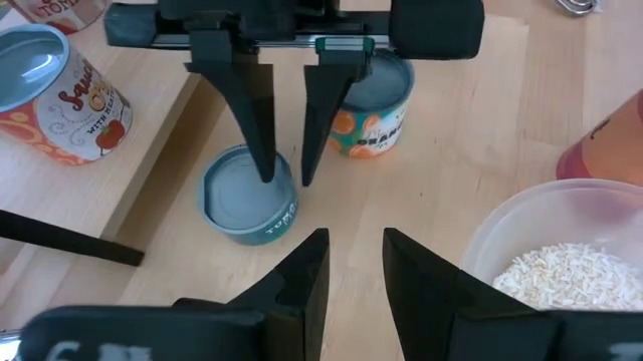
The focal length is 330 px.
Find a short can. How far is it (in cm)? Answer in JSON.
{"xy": [65, 111], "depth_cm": 18.0}
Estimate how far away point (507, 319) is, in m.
0.044
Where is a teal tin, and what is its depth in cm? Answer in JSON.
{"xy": [248, 206], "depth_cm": 21.2}
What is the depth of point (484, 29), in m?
0.301
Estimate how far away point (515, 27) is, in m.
0.300
